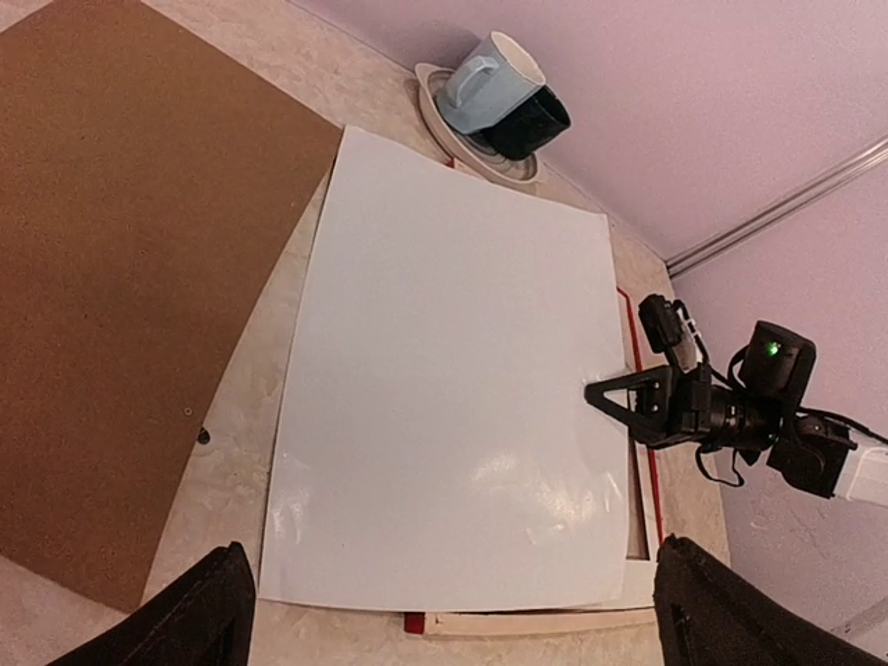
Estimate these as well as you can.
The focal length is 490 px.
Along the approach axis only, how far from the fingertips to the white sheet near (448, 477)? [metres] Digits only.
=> 0.198
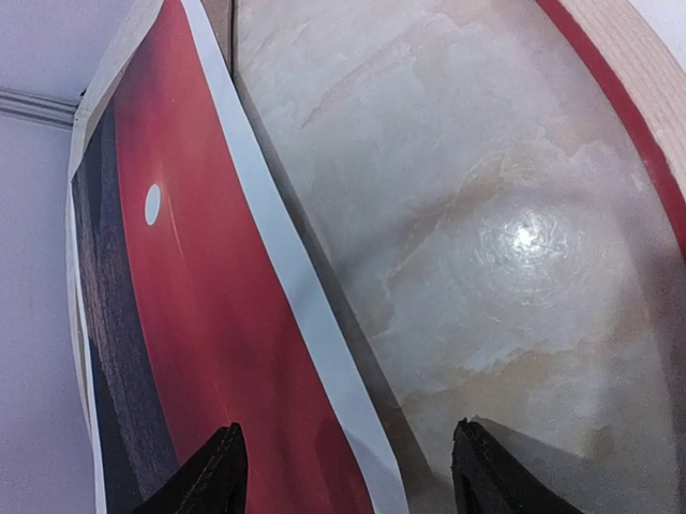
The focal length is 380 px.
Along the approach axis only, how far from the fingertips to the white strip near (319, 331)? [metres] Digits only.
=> 0.040
